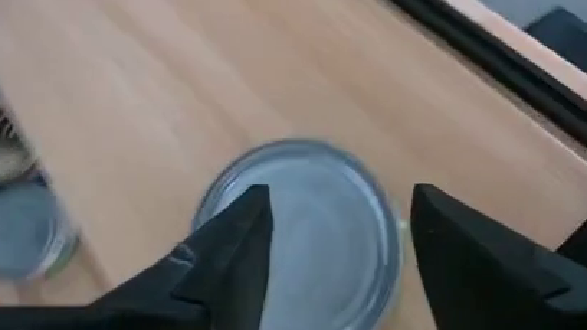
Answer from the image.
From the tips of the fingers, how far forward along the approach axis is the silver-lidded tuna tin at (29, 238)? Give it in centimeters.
24.9 centimeters.
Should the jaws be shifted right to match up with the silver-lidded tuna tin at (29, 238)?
No.
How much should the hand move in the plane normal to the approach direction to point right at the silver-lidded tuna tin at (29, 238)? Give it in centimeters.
25.1 centimeters left / 17.3 centimeters down.
